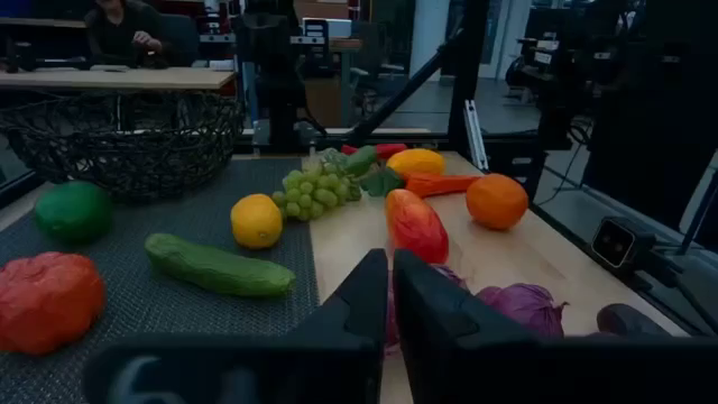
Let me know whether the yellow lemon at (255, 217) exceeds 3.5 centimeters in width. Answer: Yes.
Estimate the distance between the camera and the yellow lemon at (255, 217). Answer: 39.8 centimeters.
